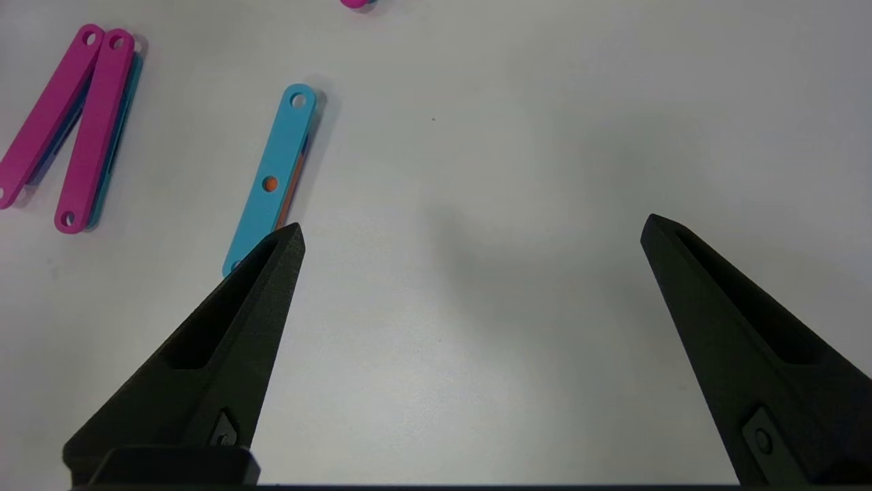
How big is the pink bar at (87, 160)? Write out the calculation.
Physical size ≈ 12.8 cm
Edge pixels: (68, 233), (122, 30)
Size in the image = √((122 - 68)² + (233 - 30)²) = 210 px
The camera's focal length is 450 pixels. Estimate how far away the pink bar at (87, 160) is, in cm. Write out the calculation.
Distance from the camera = focal length · physical size / size in the image = 450 · 12.8 / 210 = 27.4 cm
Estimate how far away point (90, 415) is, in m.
0.253
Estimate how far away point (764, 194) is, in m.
0.222
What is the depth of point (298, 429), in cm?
23.9
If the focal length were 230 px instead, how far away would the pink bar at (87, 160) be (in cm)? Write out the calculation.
Distance from the camera = focal length · physical size / size in the image = 230 · 12.8 / 210 = 14.0 cm
